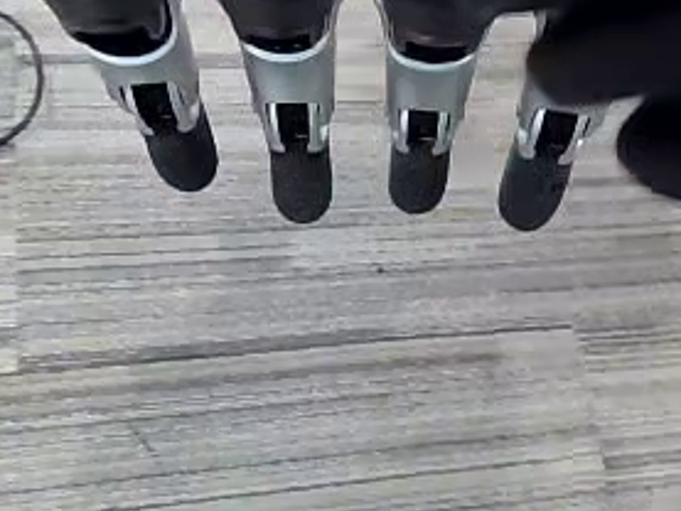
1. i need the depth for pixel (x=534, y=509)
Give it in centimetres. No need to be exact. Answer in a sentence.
Pixel (x=534, y=509) appears at a camera distance of 57 centimetres.
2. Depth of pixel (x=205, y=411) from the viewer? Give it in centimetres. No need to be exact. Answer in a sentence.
The camera is separated from pixel (x=205, y=411) by 59 centimetres.
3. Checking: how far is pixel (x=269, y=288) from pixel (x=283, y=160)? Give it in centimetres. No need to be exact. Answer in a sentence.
The straight-line distance between pixel (x=269, y=288) and pixel (x=283, y=160) is 46 centimetres.
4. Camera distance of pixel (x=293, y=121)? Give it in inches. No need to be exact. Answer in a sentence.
Seen from the camera, pixel (x=293, y=121) lies at a depth of 6 inches.
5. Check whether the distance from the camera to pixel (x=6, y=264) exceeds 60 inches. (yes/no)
no
